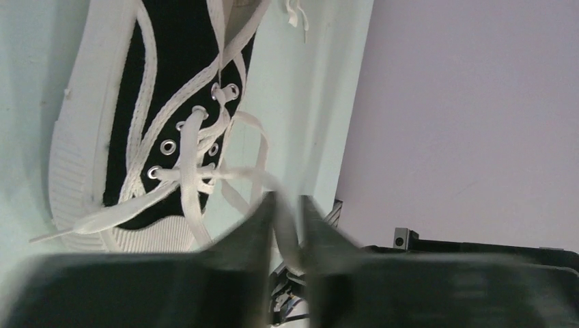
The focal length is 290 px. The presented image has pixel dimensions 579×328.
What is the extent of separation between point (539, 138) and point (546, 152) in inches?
1.24

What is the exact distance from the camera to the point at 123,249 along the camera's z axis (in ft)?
0.536

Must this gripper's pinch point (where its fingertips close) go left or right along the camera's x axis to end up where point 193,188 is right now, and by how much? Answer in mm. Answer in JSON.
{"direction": "left", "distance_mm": 47}

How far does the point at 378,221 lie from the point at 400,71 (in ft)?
1.268

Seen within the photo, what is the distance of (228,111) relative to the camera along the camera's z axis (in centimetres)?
16.3

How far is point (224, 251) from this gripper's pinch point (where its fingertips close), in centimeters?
7.4

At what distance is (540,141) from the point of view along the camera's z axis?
59.9cm

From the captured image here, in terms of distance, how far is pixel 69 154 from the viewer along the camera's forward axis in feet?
0.470

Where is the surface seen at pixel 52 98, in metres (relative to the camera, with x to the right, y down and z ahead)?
(-0.121, -0.034, 0.147)

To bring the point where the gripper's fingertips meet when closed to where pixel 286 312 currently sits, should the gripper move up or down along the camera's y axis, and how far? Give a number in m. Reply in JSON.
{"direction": "down", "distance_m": 0.265}

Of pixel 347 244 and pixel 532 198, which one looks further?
pixel 532 198

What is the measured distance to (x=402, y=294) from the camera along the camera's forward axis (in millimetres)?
31

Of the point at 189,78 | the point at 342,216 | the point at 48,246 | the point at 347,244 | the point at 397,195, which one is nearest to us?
the point at 347,244

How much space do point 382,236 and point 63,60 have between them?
2.574ft

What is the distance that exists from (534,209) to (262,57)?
2.212 ft

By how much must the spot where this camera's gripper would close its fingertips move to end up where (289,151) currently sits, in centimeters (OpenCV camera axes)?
(-0.1, -3.7, 27.8)

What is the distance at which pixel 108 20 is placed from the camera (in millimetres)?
136

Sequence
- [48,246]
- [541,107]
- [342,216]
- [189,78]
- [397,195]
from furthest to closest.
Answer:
1. [342,216]
2. [397,195]
3. [541,107]
4. [48,246]
5. [189,78]

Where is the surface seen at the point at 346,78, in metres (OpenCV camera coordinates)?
(0.110, -0.173, 0.586)

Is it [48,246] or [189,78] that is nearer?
[189,78]

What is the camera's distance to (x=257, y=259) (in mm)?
70

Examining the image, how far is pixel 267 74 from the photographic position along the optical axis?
0.323m

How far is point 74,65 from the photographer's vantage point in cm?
14.6

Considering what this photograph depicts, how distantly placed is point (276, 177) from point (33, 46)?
30.1 cm

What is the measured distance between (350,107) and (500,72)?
31.2cm

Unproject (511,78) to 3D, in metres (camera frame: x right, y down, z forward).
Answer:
(0.452, -0.177, 0.598)
